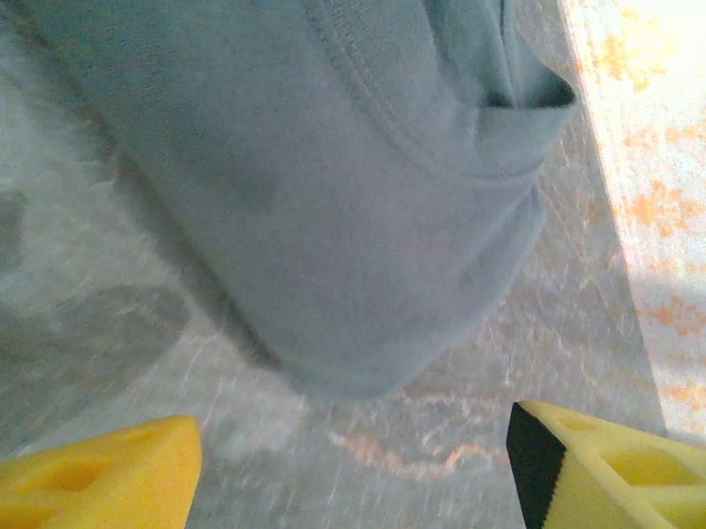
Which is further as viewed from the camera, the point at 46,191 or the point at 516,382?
the point at 516,382

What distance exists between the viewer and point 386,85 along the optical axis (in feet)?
0.393

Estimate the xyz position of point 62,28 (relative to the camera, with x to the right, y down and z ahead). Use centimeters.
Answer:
(-6.9, -5.8, 10.4)

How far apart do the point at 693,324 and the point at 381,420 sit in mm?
415

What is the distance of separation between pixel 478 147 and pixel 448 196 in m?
0.022

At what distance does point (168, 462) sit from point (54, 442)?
0.059m

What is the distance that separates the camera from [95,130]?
0.386ft

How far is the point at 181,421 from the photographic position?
0.086 meters

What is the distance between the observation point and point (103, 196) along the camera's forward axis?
0.120 m

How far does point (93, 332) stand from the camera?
0.120 m

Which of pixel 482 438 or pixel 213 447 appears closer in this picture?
pixel 213 447

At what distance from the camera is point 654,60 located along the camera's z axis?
299 mm

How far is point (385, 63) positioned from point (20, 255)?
107 millimetres

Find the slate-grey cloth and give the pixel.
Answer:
(332, 198)

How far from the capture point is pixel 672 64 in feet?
0.969

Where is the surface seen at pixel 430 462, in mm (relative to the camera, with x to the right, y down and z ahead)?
(44, 105, 229)

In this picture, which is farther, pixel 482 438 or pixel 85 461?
pixel 482 438

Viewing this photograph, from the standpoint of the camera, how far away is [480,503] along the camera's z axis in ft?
0.874
